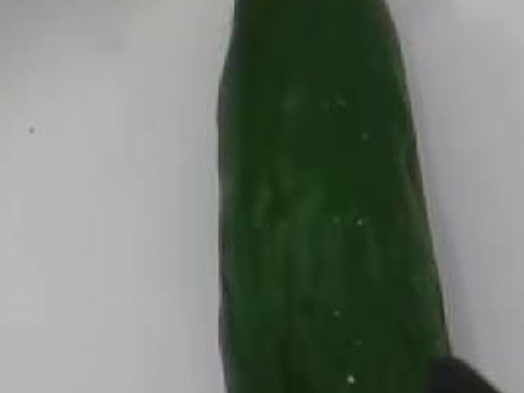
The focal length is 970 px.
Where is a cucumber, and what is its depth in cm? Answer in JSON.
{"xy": [332, 318], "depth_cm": 16.1}
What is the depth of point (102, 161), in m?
0.20
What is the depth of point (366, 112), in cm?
16.9
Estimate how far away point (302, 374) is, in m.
0.16
